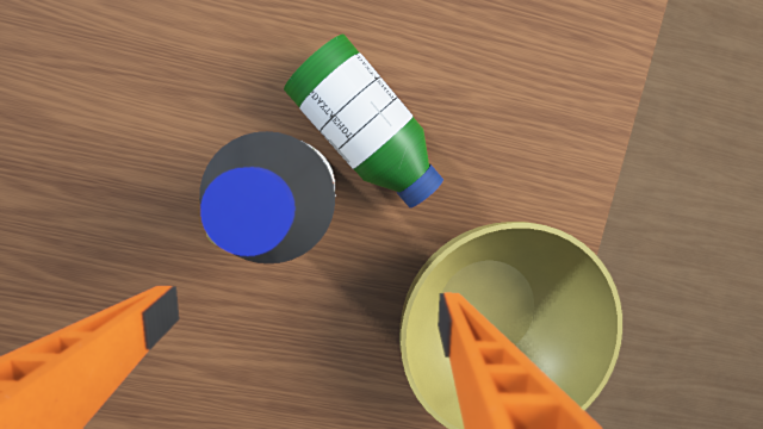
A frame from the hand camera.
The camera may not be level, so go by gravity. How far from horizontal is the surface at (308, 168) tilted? 64°.
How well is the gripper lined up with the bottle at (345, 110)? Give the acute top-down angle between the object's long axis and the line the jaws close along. 47°.
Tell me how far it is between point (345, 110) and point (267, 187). 13.0cm.
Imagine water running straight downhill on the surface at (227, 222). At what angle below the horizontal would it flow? 0°.
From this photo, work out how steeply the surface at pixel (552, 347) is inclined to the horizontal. 45°.
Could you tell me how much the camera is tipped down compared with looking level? 81°.
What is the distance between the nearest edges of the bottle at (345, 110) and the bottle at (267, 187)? 0.9cm.
